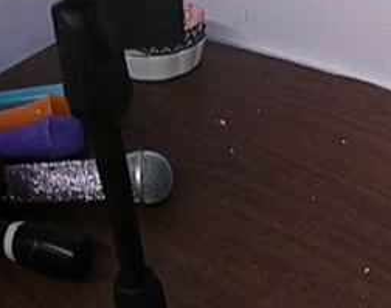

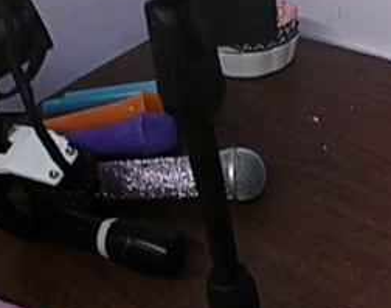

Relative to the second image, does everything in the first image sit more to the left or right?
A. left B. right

A. left

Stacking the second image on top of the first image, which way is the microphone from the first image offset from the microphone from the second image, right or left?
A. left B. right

A. left

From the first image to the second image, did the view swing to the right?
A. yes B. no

B. no

